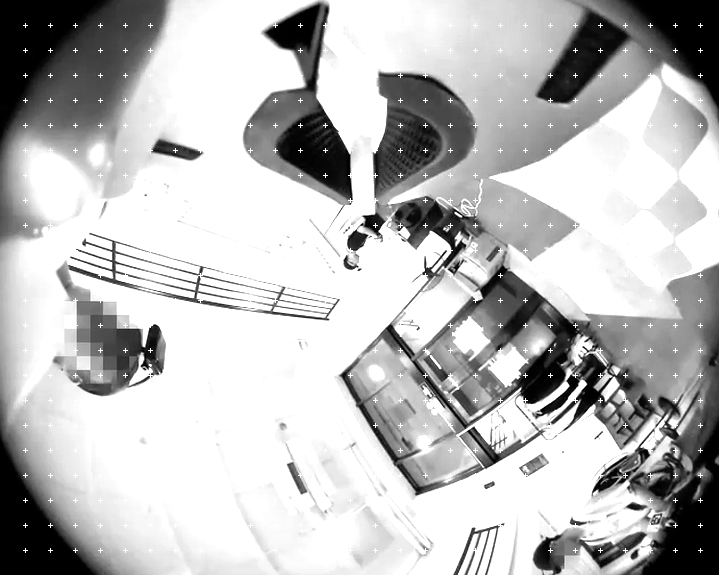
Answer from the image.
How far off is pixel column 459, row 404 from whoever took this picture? 2.49 m
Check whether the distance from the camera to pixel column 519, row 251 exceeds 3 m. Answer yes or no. No
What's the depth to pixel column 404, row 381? 3.37 m
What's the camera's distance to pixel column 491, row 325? 2.48 m
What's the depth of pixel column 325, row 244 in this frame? 5.38 m
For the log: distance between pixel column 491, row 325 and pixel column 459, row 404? 1.54 m
